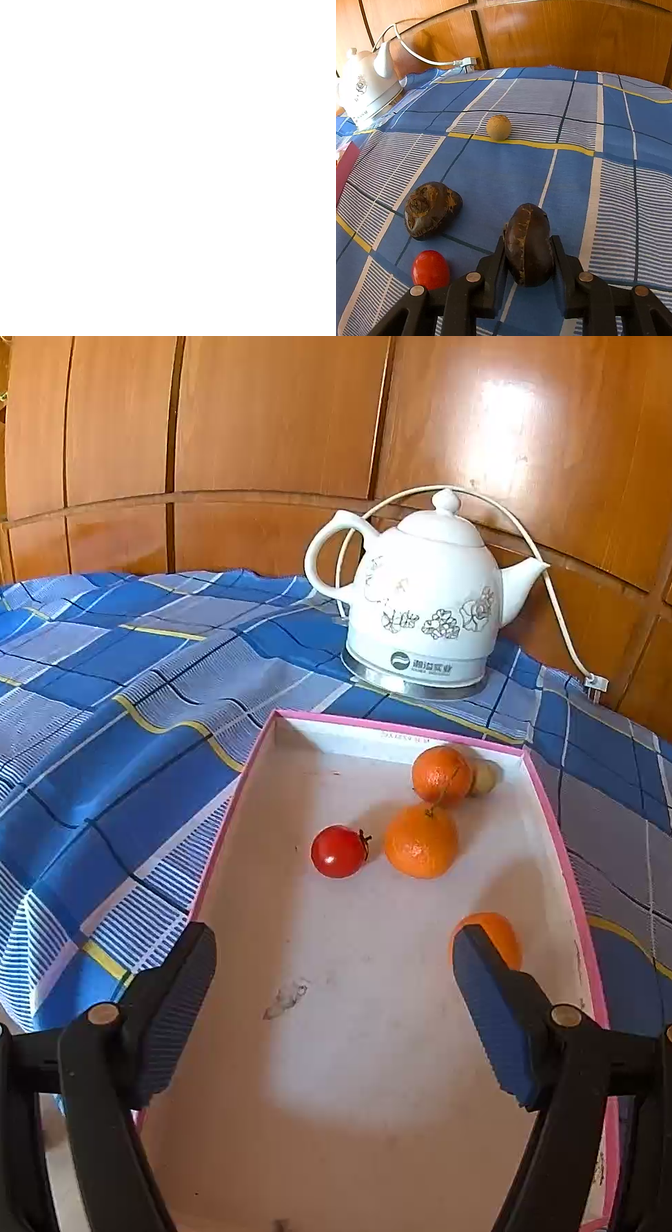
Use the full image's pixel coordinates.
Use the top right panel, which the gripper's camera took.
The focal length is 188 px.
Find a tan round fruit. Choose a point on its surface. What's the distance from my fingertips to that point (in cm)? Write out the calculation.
Where the fingertips would meet: pixel (530, 243), depth ~ 12.9 cm
Tan round fruit: pixel (498, 127), depth ~ 17.2 cm
Forward = object depth - fingertip depth = 17.2 - 12.9 = 4.3 cm
Right of the fingertips ~ -3.0 cm
Down from the fingertips ~ -9.8 cm
Distance = sqrt(forward**2 + right**2 + down**2) = sqrt(4.3**2 + (-3.0)**2 + (-9.8)**2) = 11.1 cm
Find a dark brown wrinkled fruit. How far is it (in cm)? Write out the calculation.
Pixel: (529, 223)
Opposite edges: (504, 248), (550, 242)
Size in pixels = sqrt((550 - 504)**2 + (248 - 242)**2) = 46 px
Physical size ~ 2.4 cm
Depth = focal length * physical size / size in pixels = 188 * 2.4 / 46 = 9.8 cm
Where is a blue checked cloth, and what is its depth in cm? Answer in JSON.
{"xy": [654, 192], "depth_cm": 13.4}
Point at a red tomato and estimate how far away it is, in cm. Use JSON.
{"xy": [430, 268], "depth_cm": 9.7}
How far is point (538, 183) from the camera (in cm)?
15.0
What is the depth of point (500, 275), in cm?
8.2
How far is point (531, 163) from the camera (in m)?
0.163
